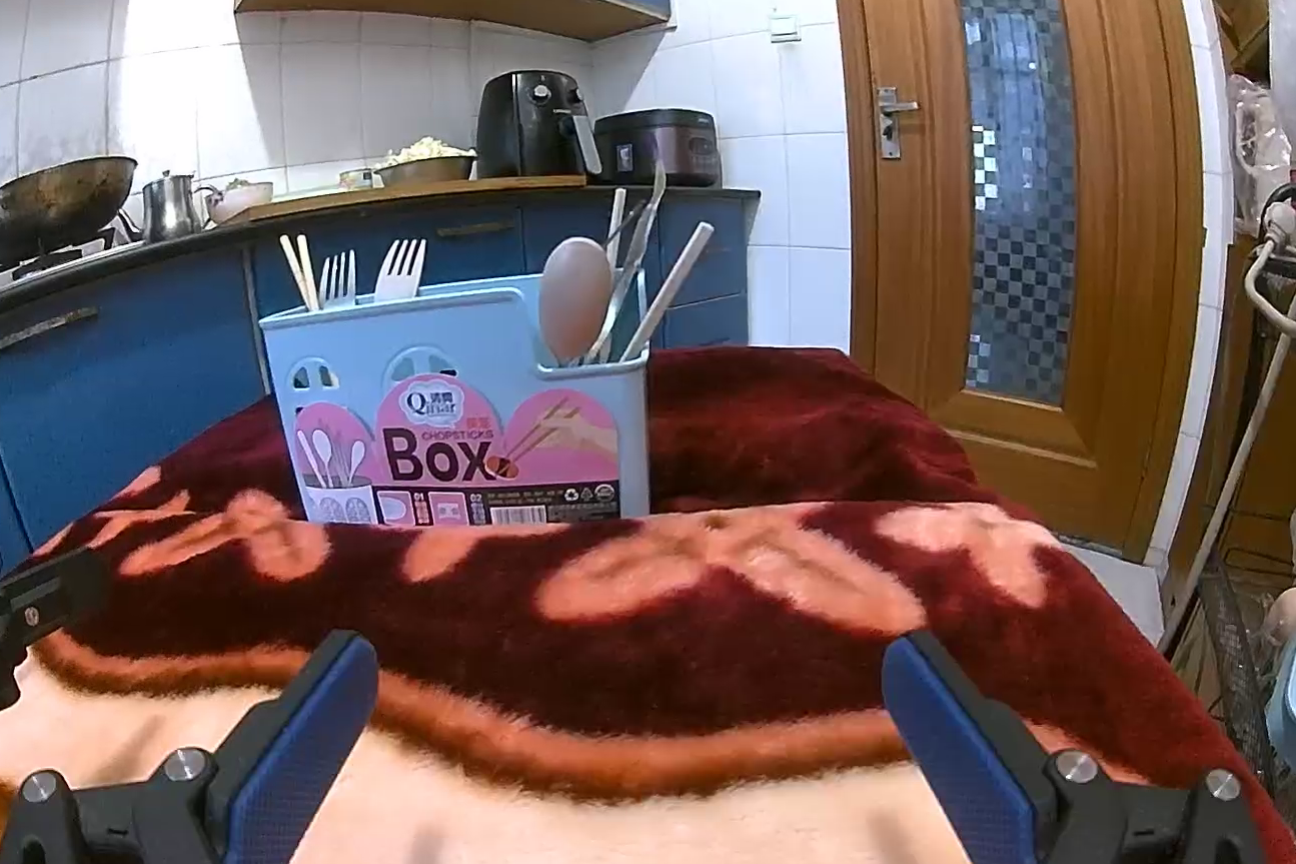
If the gripper is at the image centre, which way, left or right, must it move in the image to reach the light-blue utensil box located at (x=433, y=408)?
=> Left.
To keep the part of the light-blue utensil box located at (x=433, y=408) in the shot while discarding one half, right or left, which half goes?
=> Right.
